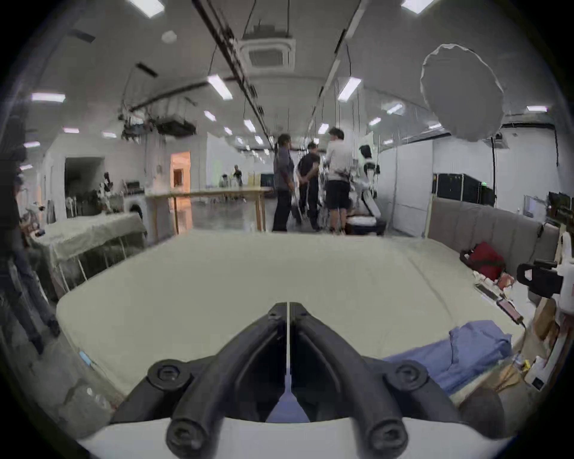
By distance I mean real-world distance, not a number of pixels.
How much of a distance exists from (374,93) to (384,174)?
455.4cm

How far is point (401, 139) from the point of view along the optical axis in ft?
21.280

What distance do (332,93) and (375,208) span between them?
5.579 metres

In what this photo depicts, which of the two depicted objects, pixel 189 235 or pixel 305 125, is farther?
pixel 305 125

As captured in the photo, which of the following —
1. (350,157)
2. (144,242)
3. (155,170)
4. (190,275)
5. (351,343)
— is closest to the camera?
(351,343)

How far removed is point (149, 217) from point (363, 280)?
2706mm

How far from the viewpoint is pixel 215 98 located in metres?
5.185

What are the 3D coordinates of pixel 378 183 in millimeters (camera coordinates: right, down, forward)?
(2252, -1148, 3710)

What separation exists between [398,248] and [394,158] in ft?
10.014

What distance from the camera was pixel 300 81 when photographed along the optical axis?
4.786 meters

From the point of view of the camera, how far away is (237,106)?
18.717ft

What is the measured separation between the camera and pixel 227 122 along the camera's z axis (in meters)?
6.389

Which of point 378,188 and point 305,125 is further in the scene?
point 305,125

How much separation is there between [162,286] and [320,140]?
330.53 inches

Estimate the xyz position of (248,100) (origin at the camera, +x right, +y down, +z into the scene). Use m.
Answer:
(-1.240, -4.171, 4.332)

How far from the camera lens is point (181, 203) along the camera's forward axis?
6256mm

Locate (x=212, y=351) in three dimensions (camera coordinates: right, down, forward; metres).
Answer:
(-0.162, 0.262, 0.284)

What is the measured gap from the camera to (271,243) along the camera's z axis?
3.294ft

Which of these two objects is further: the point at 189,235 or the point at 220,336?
the point at 189,235

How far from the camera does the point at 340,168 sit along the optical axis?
7.726 feet

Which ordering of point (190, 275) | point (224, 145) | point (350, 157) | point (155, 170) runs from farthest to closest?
point (224, 145)
point (155, 170)
point (350, 157)
point (190, 275)

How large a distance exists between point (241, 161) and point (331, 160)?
604.8cm

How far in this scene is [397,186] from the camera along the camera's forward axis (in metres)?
2.958
